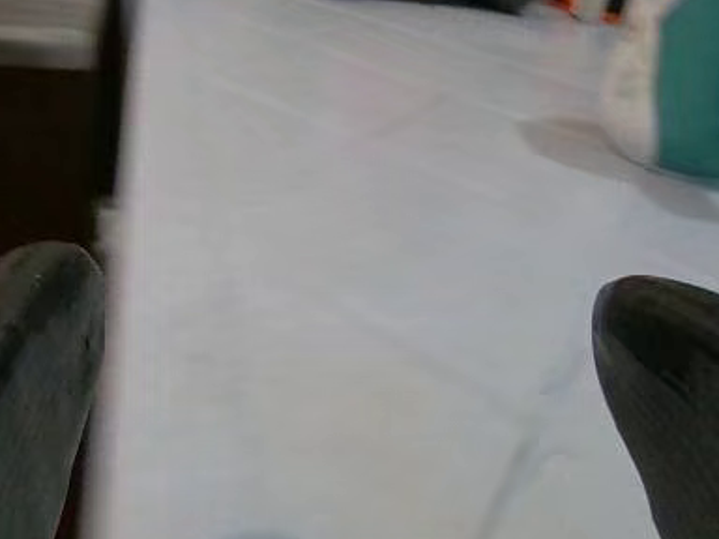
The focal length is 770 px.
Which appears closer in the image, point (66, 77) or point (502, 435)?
point (502, 435)

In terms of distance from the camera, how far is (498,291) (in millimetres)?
234

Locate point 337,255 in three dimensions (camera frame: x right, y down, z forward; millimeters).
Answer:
(-7, -5, 236)

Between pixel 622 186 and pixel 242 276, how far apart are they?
0.186m

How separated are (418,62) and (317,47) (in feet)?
0.202

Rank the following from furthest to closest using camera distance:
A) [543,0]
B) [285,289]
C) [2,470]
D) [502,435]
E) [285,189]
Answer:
[543,0], [285,189], [285,289], [502,435], [2,470]

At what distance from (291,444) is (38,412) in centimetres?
9.1

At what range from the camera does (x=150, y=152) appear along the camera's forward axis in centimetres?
28.3

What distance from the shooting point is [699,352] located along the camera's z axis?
0.082m

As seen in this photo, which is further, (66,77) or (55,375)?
(66,77)

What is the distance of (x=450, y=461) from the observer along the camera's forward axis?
6.52 inches

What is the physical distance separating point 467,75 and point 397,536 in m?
0.349

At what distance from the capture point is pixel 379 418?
17.4 cm

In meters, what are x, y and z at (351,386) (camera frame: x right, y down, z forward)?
(-0.002, 0.027, 0.182)

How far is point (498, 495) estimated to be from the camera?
0.523ft

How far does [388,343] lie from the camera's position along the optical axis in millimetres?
200

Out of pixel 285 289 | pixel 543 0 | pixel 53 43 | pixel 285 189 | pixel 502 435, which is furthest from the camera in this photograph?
pixel 543 0

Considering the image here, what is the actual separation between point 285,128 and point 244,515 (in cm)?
21.4

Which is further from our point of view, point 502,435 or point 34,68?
point 34,68

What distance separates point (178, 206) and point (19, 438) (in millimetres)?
183

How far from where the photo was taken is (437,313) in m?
0.217

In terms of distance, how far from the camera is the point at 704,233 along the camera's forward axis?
0.300 m

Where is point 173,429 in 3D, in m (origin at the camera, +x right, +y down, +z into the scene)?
(-0.039, 0.034, 0.159)
